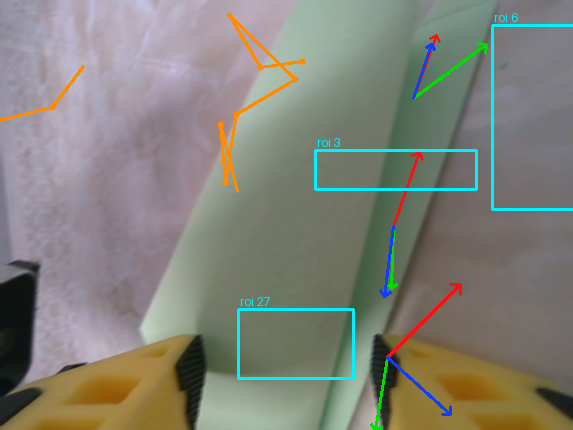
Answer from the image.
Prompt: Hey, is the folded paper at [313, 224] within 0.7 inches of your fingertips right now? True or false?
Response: false

